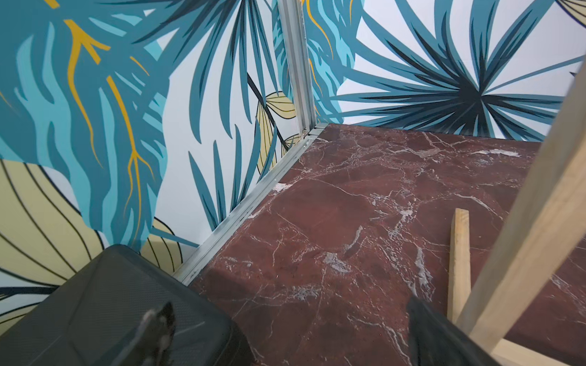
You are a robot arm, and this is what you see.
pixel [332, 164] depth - 39.8 centimeters
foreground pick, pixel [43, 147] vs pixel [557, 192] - pixel [557, 192]
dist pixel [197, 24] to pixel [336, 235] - 31.1 centimeters
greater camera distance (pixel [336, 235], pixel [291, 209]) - pixel [291, 209]
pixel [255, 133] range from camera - 44.5 centimeters
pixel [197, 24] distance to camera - 30.5 centimeters
